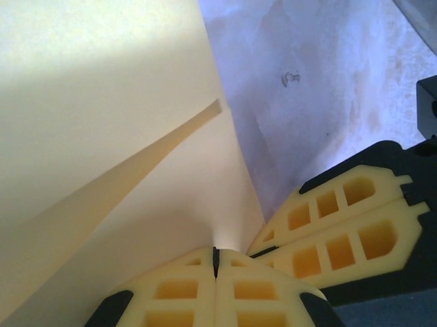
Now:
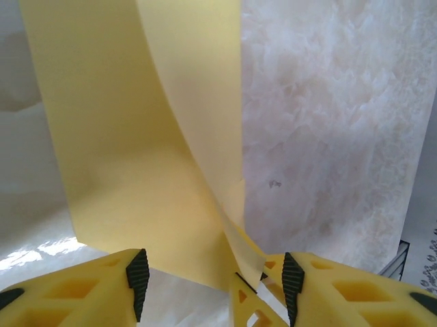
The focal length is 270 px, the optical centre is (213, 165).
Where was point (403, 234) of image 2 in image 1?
out of view
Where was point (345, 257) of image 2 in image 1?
hidden
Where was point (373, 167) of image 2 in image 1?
[411, 16]
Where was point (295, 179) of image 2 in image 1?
[318, 62]
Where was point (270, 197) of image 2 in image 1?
[291, 102]
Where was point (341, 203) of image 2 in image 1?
[385, 80]
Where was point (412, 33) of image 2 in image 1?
out of view
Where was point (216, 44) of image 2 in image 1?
out of view
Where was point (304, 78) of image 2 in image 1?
out of view
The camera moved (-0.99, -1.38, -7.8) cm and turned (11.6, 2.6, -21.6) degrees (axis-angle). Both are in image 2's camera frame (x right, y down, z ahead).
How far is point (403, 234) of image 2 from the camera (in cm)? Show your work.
Match in image 1: out of view, so can't triangulate
Depth: about 58.4 cm
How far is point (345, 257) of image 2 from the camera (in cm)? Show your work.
Match in image 1: hidden, so can't triangulate
Depth: about 33.9 cm
